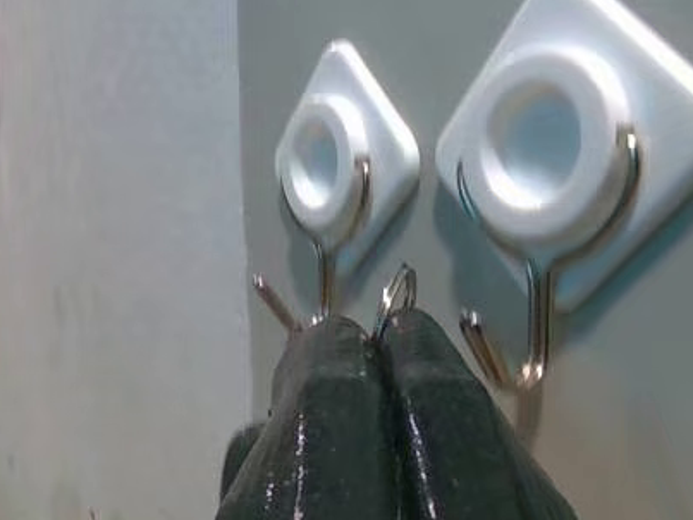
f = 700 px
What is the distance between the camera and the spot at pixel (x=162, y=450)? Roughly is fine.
Somewhere near 268 millimeters.

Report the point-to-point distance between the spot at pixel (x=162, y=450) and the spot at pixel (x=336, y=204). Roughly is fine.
About 154 millimeters.

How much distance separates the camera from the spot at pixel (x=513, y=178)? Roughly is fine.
The spot at pixel (x=513, y=178) sits about 121 millimeters away.

